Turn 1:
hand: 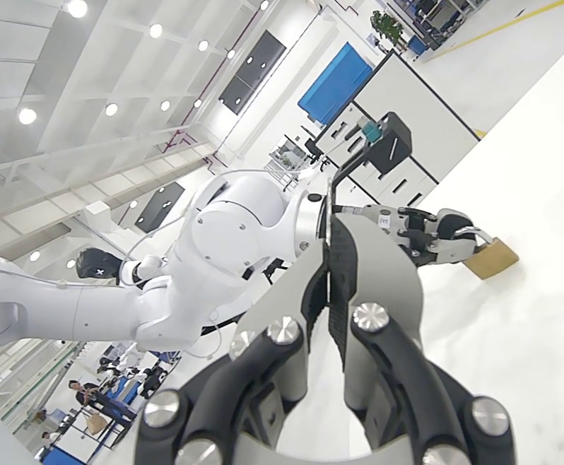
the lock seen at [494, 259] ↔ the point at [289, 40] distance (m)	6.6
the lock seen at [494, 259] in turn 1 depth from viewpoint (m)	0.3
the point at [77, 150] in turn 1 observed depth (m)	4.9
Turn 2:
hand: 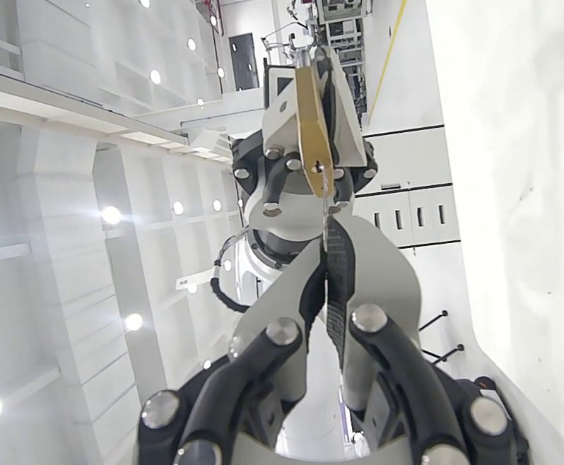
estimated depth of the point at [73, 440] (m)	3.6
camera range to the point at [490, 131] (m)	0.4
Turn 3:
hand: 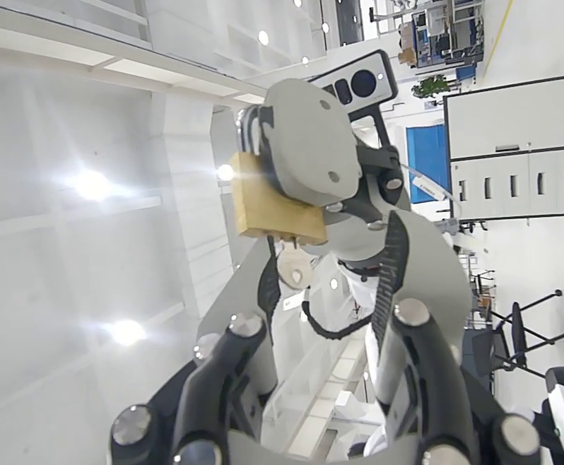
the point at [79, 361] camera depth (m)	3.6
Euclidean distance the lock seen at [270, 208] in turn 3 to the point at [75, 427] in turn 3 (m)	4.5
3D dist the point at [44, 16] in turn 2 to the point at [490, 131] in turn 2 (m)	4.8
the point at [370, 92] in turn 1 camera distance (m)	2.1
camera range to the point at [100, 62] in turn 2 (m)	4.4
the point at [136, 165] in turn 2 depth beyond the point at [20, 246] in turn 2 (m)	1.6
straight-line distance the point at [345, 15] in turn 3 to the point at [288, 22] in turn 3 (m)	1.6
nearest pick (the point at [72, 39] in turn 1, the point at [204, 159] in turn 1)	point at [72, 39] in turn 1
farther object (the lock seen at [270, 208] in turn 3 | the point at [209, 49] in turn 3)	point at [209, 49] in turn 3
